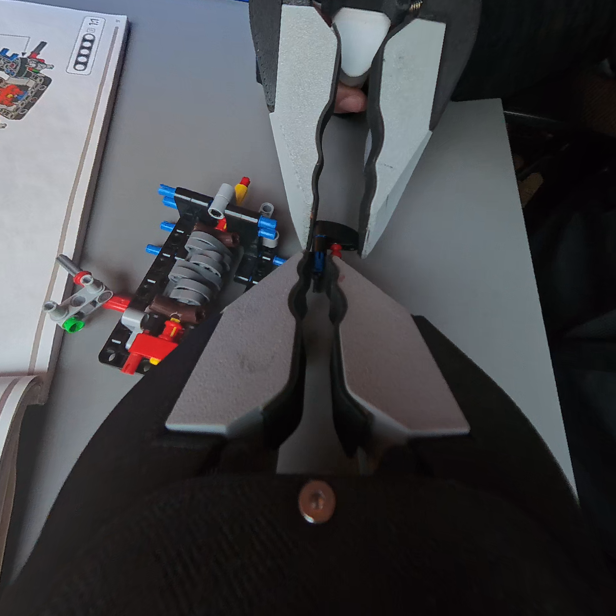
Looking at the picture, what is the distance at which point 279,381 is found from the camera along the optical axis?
7.6 centimetres

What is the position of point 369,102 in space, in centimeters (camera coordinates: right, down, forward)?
(2.9, -9.5, 13.4)

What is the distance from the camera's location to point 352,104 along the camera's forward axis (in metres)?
0.18

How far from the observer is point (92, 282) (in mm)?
139

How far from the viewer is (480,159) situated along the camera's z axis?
0.753 feet

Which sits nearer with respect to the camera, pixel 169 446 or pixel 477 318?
pixel 169 446

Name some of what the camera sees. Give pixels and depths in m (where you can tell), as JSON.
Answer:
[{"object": "red axle", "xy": [117, 304]}, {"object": "half-built model", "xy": [191, 276], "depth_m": 0.138}, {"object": "open instruction booklet", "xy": [11, 195], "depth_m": 0.165}, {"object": "grey table", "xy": [450, 235], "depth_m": 0.202}]

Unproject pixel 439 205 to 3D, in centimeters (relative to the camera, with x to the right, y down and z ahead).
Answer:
(9.4, -7.3, 20.9)

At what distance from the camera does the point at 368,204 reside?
5.49 inches

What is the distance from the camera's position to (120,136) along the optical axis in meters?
0.19

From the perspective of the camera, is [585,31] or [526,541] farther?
[585,31]

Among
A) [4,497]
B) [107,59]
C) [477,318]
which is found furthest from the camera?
[107,59]

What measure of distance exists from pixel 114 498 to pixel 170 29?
312 millimetres

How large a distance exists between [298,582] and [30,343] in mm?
159

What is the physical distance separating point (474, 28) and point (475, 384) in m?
0.14

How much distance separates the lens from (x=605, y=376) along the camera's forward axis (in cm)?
17.5

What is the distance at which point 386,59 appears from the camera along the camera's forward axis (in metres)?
0.12

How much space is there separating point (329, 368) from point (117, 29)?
28.1 centimetres
